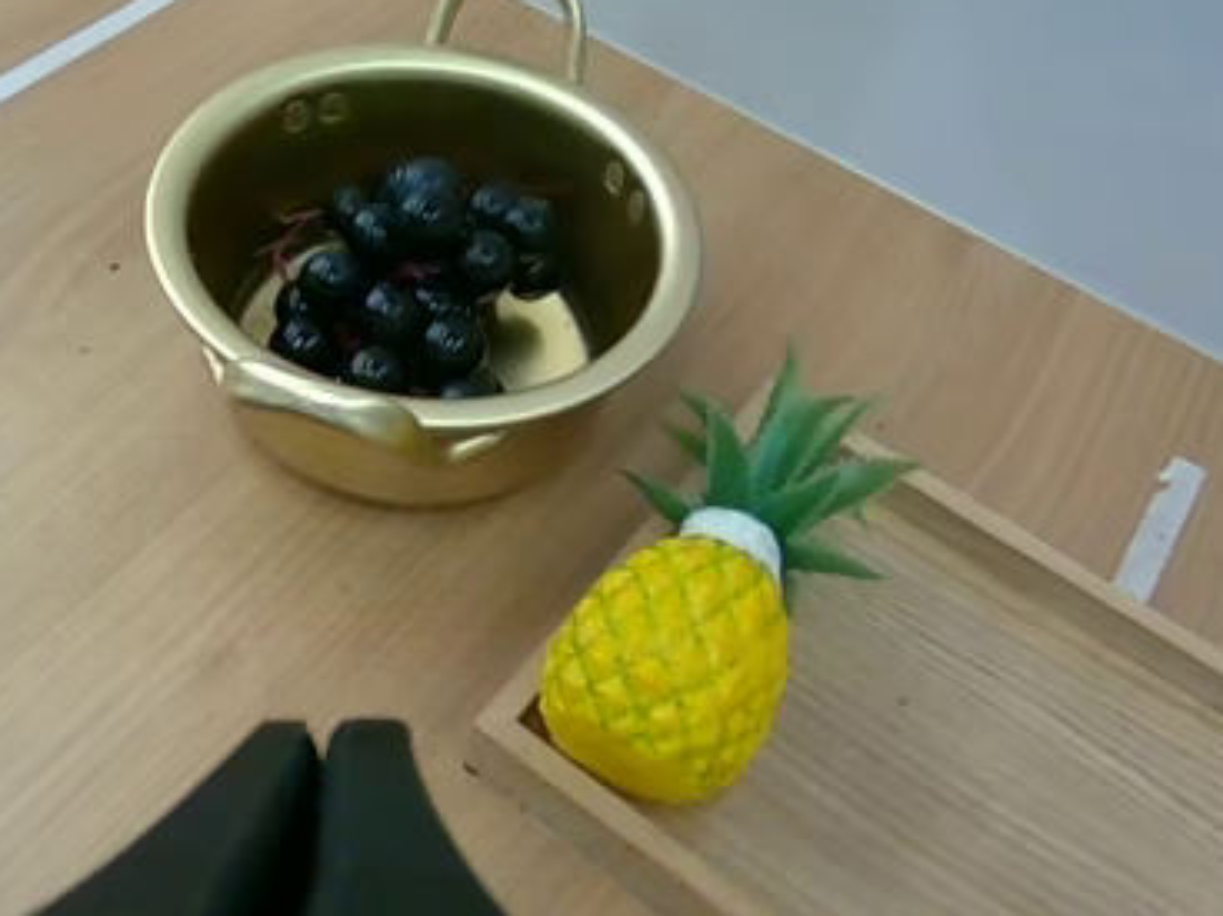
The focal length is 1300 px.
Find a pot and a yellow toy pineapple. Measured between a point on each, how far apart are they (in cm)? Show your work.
Pot: at (321, 121), depth: about 44.0 cm
Yellow toy pineapple: at (661, 681), depth: about 30.5 cm
Offset across the image: about 19.0 cm
Depth offset = 44.0 - 30.5 = 13.5 cm
Distance = sqrt(offset across the image^2 + depth offset^2) = sqrt(19.0^2 + 13.5^2) = 23.3 cm
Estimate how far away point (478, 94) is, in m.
0.438
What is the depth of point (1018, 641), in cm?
38.8
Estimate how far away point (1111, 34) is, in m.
0.436
